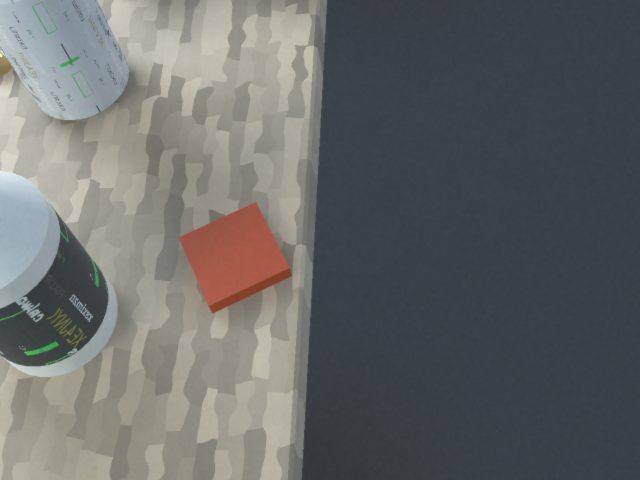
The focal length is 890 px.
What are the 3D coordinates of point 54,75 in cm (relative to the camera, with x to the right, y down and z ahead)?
(-15.0, -9.3, 50.2)

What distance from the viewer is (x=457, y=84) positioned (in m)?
1.520

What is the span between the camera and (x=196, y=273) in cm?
47.0

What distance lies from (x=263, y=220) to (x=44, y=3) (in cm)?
15.9

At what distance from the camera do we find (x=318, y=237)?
141.0 cm

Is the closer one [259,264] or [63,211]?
[259,264]

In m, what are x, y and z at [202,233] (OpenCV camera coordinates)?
(-0.064, -0.004, 0.482)

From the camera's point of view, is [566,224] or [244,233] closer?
[244,233]

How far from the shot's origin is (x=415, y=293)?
134.0cm

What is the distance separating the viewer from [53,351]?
17.29 inches

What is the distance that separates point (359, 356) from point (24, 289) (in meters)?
0.942

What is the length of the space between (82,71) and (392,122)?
103.1cm

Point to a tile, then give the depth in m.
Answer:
[235,257], 0.471 m

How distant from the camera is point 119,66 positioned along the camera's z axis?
0.534 m

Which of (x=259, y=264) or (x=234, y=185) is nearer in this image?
(x=259, y=264)

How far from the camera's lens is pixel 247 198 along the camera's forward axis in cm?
50.0

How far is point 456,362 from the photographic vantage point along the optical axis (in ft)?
4.196

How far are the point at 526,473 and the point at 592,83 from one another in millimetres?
668
